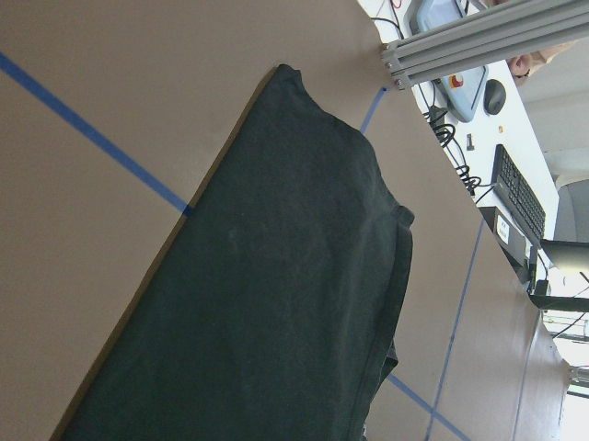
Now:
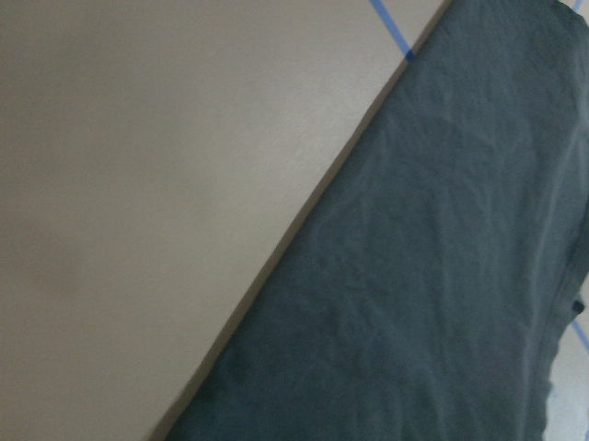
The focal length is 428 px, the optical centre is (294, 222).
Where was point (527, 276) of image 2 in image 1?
[334, 356]
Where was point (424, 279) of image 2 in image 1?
[223, 399]
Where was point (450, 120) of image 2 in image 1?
[238, 253]
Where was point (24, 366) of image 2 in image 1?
out of view
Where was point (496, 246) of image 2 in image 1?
[298, 343]
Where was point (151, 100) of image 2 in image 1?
out of view
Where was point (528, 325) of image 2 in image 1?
[339, 399]
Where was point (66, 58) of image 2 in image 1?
out of view
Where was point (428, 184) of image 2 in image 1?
[219, 316]
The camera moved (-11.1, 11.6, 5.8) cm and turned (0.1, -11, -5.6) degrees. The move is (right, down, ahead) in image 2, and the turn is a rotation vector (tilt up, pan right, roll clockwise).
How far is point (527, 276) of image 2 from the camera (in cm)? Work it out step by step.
In image 1: (334, 356)
Lens distortion: small
Corrected for the turn = (334, 356) rotated by (-0.1, 11, 5.6) degrees = (405, 369)
Shift in x = 405 - 527 = -122 px
Pixels from centre = 405 - 294 = 111 px
Depth = (focal length × move right - pixels from centre × move ahead) / shift = (428 × (-11.1) - 111 × 5.8) / (-122) = (-4750.8 - 643.8) / (-122) = -5394.6 / (-122) = 44.2 cm
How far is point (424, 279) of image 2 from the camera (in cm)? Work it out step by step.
In image 1: (223, 399)
Lens distortion: small
Corrected for the turn = (223, 399) rotated by (-0.1, 11, 5.6) degrees = (289, 393)
Shift in x = 289 - 424 = -135 px
Pixels from centre = 289 - 294 = -5 px
Depth = (focal length × move right - pixels from centre × move ahead) / shift = (428 × (-11.1) - (-5) × 5.8) / (-135) = (-4750.8 - (-29)) / (-135) = -4721.8 / (-135) = 35.0 cm
